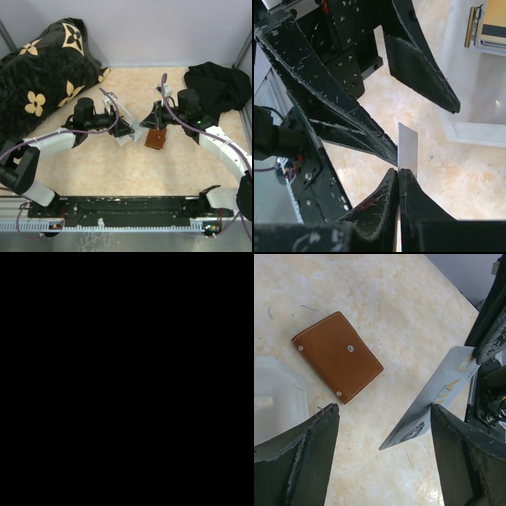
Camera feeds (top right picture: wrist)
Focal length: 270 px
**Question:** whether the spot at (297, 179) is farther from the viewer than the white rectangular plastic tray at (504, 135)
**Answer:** Yes

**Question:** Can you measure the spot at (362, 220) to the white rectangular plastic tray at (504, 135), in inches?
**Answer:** It's about 9.0 inches.

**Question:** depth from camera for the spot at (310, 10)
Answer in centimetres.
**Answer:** Close to 17.2 centimetres.

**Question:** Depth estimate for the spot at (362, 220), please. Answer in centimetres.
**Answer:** 7.9 centimetres from the camera.

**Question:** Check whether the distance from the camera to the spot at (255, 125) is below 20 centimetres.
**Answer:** No

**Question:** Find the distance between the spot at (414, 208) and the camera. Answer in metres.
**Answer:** Around 0.088 metres.

